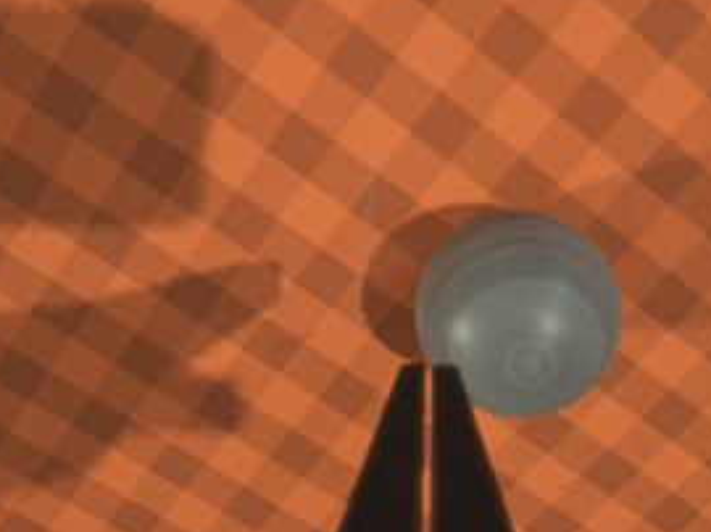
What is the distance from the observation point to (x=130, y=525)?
0.614 ft

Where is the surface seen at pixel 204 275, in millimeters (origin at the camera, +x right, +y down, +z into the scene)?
(-33, 1, 156)

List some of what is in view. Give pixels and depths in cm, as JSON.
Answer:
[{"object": "ball", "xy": [520, 312], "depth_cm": 11.0}]

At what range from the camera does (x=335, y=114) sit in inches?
5.44

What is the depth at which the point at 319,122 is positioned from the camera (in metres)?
0.139

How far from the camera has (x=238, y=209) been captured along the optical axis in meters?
0.149

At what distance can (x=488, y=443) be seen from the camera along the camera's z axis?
0.166 meters

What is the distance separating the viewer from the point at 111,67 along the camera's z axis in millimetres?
140

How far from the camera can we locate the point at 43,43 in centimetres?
14.0

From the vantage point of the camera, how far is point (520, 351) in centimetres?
11.0
